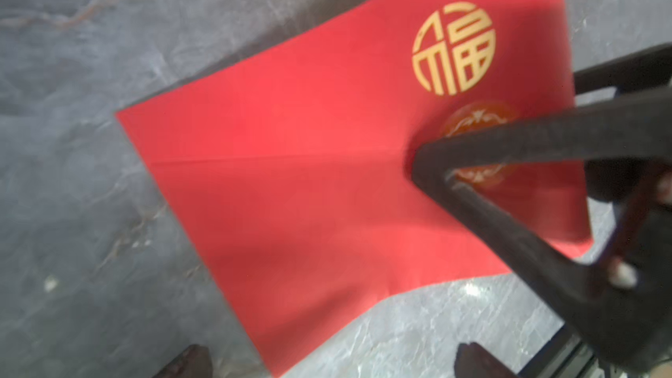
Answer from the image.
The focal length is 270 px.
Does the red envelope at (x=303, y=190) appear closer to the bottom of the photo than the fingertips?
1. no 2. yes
1
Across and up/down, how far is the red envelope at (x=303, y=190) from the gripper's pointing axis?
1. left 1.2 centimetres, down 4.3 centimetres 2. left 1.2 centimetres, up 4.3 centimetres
2
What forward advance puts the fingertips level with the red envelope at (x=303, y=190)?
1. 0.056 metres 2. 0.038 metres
2
